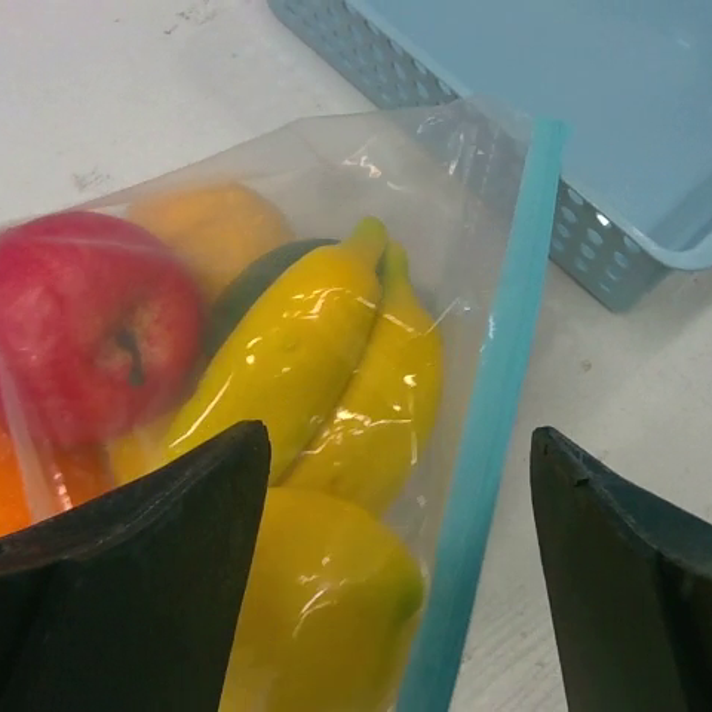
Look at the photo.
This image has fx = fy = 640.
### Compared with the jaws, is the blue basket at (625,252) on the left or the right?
right

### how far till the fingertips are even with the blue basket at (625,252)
120 millimeters

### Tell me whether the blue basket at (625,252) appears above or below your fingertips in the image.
above

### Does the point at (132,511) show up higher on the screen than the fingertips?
no

